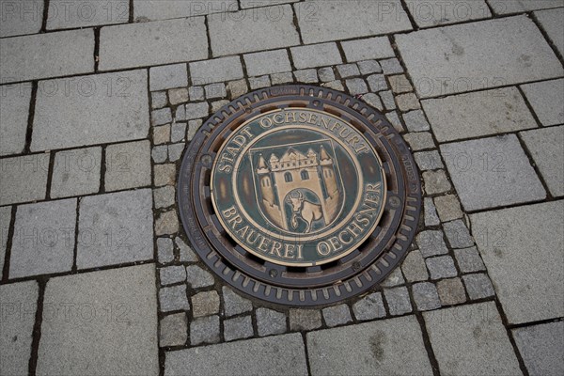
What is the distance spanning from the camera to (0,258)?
106 inches

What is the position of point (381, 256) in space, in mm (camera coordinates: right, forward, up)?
(642, 2648, -441)

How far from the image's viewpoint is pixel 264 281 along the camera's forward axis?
2566mm

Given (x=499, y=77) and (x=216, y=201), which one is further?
(x=499, y=77)

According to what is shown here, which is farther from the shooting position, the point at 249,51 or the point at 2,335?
the point at 249,51

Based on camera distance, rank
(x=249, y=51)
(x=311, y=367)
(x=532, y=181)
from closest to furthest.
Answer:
(x=311, y=367)
(x=532, y=181)
(x=249, y=51)

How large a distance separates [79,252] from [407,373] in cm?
218

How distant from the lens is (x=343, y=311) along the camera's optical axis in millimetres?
2504

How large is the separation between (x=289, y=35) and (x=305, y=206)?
1.67 metres

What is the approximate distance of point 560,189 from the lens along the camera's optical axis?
9.50 ft

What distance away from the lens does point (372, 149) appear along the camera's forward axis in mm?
2947

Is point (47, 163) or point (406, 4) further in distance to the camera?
point (406, 4)

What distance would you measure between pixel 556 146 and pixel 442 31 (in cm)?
134

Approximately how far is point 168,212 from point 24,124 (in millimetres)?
1431

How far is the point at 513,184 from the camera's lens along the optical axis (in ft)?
9.56

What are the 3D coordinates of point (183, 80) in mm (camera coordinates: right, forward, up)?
(-797, 3316, 873)

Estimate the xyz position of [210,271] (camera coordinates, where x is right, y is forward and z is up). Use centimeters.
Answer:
(-46, 262, -53)

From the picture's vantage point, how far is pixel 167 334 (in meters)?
2.45

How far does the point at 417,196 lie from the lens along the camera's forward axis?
2.84 metres

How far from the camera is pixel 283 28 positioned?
11.8 ft

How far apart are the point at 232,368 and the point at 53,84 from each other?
2.65m

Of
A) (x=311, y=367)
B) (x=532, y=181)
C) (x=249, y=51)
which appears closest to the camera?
(x=311, y=367)

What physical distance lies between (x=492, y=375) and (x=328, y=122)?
1.91 m
